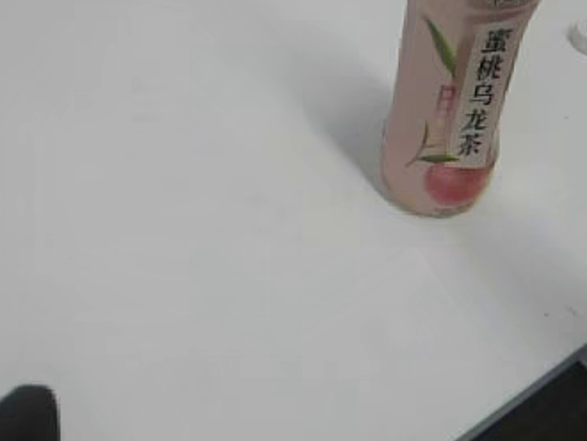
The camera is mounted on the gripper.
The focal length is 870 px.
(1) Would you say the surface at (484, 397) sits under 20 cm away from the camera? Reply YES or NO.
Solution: NO.
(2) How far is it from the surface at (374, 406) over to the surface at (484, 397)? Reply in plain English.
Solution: As the crow flies, the surface at (374, 406) to the surface at (484, 397) is 5.3 cm.
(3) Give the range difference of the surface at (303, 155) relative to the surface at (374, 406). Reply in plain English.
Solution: Compared with the surface at (374, 406), the surface at (303, 155) is farther from the lens by 10.2 cm.
